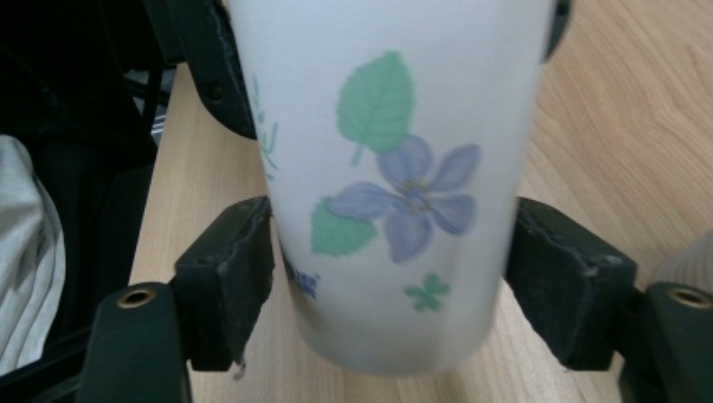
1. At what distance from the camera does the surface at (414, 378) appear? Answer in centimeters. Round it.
Maybe 15 cm.
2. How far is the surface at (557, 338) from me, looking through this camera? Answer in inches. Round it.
The depth is 3 in.
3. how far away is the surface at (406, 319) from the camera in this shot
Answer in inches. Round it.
About 3 in.
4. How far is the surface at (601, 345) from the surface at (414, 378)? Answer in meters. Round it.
Roughly 0.10 m in a straight line.
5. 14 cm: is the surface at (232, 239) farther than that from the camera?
No
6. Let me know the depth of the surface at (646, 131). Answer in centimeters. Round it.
20 cm.
